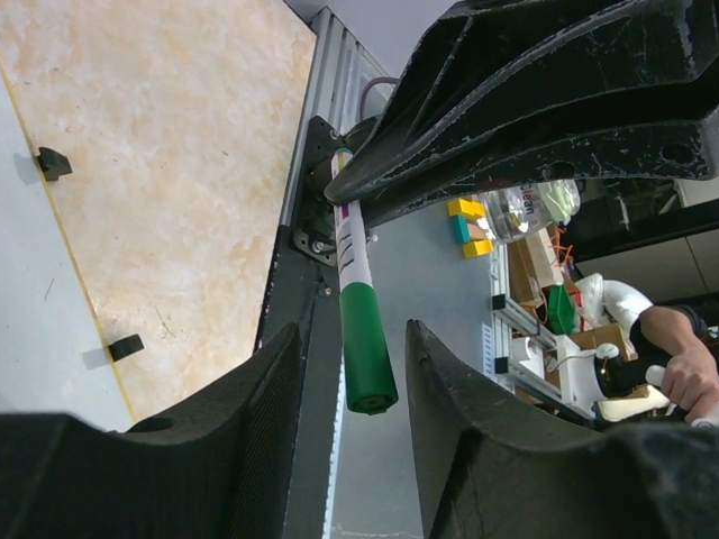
Measure the straight-line distance from the bottle at <531, 208> to the handle at <657, 375>. Report lengths in inches. Answer in JSON. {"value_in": 15.1}
Checking: how far is point <101, 509> from point <184, 204> in inches? Answer in JSON. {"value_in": 17.5}
Tell me how far it is between point <628, 317> and point <586, 300>. Report lengths in inches. Answer in JSON. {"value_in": 11.1}
Estimate depth: the handle at <657, 375>. Report lengths in inches. Answer in JSON. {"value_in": 35.1}
In terms of distance to the camera, which is greater: point <35, 207> or point <184, 204>? Answer in JSON. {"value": "point <184, 204>"}
